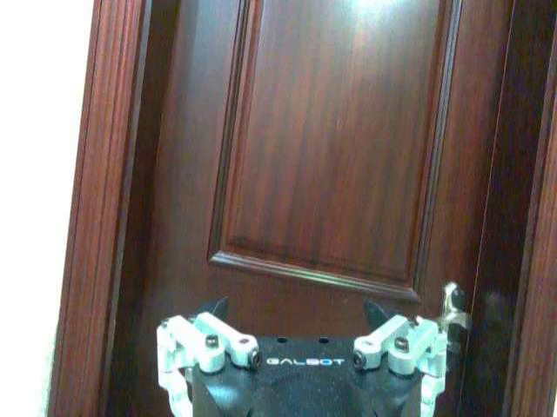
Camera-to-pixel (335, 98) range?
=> 22.3 in
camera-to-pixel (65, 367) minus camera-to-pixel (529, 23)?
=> -5.1 in
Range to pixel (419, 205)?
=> 23.1 in
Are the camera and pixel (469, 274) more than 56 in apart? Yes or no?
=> no
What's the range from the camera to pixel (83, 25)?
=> 17.1 in
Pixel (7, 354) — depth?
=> 16.4 in
